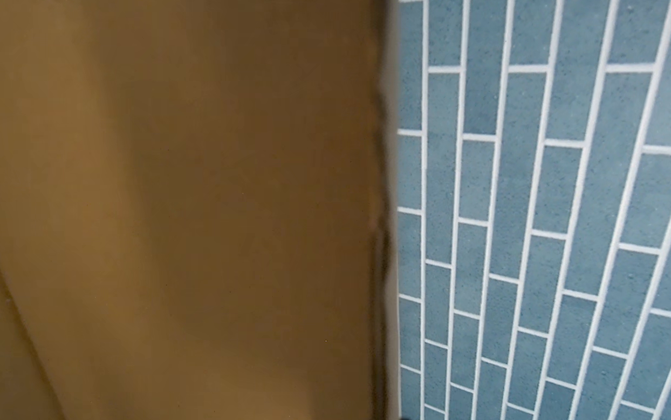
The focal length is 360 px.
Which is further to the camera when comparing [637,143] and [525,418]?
[525,418]

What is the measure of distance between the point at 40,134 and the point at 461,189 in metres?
0.366

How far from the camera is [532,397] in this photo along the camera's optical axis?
1.463 ft

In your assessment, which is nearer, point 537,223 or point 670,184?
point 670,184

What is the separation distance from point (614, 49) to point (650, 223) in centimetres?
15.4

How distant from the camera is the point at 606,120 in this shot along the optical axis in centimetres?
30.6

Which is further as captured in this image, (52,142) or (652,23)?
(652,23)

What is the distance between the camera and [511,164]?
36.6 cm

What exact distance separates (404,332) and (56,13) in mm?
504

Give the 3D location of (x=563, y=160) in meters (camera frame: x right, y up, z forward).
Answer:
(0.226, 0.046, 0.337)

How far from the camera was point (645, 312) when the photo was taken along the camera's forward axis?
337 mm

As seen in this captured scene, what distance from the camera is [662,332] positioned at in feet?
1.094

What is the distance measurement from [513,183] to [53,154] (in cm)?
37.0

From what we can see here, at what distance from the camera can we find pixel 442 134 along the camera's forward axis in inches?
15.67

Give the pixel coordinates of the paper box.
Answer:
(139, 227)

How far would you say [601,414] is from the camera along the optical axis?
400 mm

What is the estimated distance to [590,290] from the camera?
1.180 ft

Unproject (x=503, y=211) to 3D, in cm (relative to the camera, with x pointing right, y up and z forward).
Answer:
(18.8, -0.2, 38.6)
